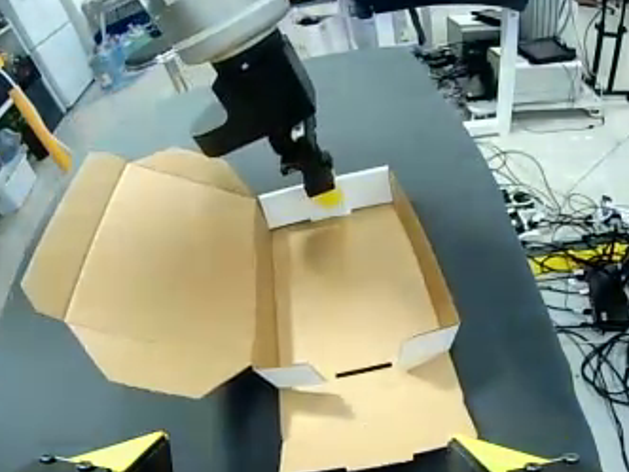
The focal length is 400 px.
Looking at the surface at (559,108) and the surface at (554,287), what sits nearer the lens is the surface at (554,287).
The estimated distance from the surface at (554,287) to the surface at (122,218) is 112 centimetres.
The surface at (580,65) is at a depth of 145 centimetres.
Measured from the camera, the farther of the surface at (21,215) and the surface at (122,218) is the surface at (21,215).
